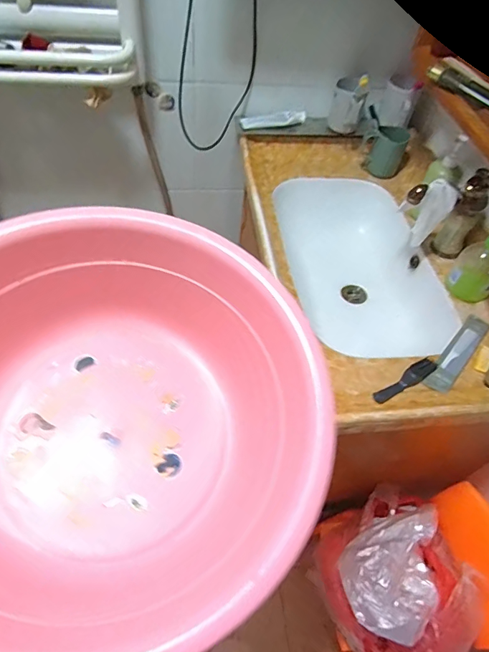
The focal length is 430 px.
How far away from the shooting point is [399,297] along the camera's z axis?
3.422 feet

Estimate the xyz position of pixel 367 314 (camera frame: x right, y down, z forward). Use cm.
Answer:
(31.8, -2.9, 110.7)

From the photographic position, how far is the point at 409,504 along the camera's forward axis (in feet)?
3.32

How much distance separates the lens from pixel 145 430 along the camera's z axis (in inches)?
23.78

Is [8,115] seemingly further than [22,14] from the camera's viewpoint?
Yes

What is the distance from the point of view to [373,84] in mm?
1065

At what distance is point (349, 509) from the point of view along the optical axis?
1.14 metres

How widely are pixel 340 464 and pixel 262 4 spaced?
1.07 metres

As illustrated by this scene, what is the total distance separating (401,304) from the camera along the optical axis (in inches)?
40.81

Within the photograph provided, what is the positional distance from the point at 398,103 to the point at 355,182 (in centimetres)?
21.8

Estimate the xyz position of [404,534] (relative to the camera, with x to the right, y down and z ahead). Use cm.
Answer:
(32.2, 42.1, 86.5)

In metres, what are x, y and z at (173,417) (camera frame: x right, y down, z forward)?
(-0.103, 0.131, 0.614)

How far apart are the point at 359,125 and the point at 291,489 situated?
1.06 m

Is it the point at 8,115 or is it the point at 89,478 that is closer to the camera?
the point at 89,478

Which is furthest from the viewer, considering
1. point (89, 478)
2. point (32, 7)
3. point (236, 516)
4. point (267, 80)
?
point (267, 80)

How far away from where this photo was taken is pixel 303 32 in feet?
3.13

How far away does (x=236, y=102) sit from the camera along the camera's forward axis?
43.24 inches

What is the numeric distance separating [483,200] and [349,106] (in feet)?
1.39

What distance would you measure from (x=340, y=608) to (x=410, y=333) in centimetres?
61.5

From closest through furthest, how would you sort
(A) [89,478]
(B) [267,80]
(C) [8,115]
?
1. (A) [89,478]
2. (B) [267,80]
3. (C) [8,115]

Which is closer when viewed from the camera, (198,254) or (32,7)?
(198,254)

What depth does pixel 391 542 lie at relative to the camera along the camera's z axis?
83.7 centimetres

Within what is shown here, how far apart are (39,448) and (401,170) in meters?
1.07
